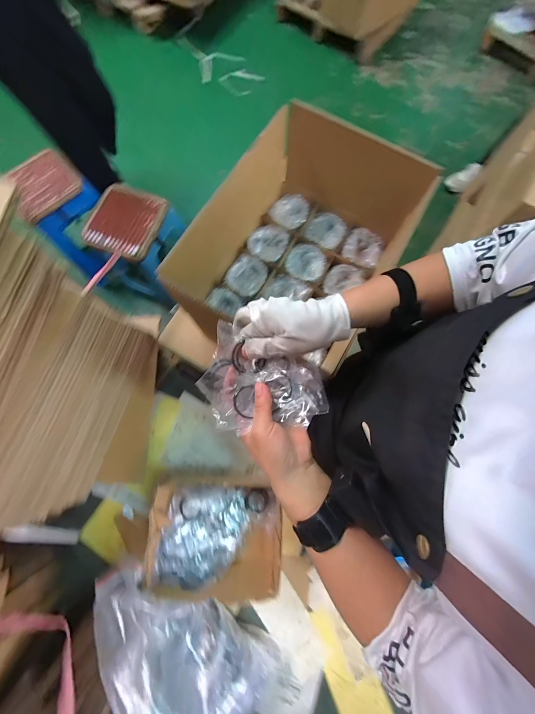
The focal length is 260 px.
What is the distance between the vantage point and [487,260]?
0.278m

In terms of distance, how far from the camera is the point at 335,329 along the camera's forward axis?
29.1 cm

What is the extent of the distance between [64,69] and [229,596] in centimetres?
188.5

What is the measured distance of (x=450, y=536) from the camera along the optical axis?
171 mm

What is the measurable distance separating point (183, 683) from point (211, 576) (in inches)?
4.71

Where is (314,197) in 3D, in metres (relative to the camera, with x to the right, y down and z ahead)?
(0.124, -0.422, 0.691)

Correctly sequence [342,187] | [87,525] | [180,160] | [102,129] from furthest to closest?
1. [180,160]
2. [102,129]
3. [342,187]
4. [87,525]

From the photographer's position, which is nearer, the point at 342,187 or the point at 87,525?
the point at 87,525

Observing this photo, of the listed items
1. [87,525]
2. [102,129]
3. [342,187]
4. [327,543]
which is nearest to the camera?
[327,543]

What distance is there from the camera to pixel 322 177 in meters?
0.638

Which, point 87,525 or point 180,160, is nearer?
point 87,525

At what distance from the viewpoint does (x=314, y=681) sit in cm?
43.6

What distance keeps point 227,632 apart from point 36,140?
2.676 metres

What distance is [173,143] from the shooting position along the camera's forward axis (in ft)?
4.862

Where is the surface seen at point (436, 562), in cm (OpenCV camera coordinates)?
(11.4, 13.9, 17.6)

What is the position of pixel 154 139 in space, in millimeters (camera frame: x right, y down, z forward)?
(-618, -1194, 1431)

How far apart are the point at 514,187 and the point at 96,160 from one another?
1840 millimetres

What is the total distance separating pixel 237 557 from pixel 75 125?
187.7 cm

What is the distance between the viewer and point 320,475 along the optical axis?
303 mm

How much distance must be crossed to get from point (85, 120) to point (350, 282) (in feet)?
5.092

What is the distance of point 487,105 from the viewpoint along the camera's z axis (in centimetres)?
158.8

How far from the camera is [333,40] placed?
5.703ft

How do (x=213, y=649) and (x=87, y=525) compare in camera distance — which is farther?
(x=87, y=525)
